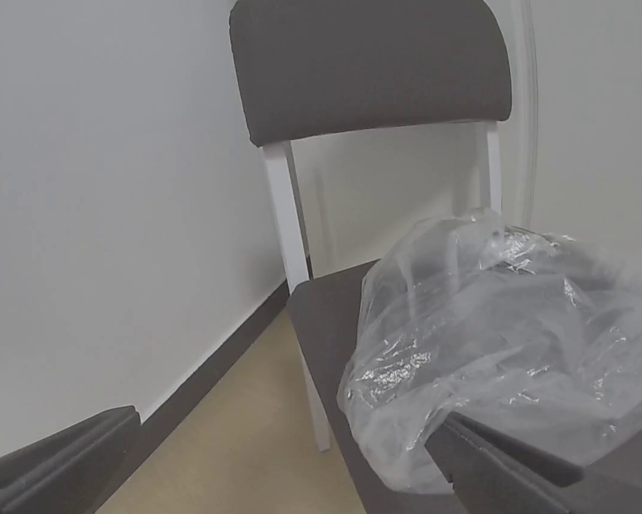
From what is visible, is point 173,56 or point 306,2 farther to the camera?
point 173,56

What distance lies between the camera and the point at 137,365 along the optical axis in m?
0.569

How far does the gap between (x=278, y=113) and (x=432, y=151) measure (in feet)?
1.117

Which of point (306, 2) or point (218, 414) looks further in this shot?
point (218, 414)

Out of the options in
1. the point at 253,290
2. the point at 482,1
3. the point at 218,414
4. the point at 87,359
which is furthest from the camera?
the point at 253,290

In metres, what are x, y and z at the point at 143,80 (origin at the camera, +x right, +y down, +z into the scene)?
(-0.350, -0.364, 0.518)

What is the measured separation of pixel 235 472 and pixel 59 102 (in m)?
0.782

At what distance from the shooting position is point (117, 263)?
519 millimetres

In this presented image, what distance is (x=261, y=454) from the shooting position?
597mm

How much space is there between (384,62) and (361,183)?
0.314 m

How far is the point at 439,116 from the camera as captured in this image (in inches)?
14.98

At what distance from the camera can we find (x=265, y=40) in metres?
0.279

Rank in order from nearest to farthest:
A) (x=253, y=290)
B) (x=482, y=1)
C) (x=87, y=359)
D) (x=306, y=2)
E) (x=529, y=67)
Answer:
(x=306, y=2)
(x=482, y=1)
(x=529, y=67)
(x=87, y=359)
(x=253, y=290)

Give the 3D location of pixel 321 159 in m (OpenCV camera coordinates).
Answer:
(0.004, -0.205, 0.642)

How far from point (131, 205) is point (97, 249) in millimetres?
111

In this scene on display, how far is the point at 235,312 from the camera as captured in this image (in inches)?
33.48

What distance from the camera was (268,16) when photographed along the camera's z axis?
274 mm

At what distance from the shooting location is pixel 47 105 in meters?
0.354

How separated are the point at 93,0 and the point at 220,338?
828mm

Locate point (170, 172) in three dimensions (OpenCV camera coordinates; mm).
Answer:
(-322, -186, 614)

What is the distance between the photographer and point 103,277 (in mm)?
493

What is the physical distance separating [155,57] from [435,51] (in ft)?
1.807

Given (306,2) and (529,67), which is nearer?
(306,2)
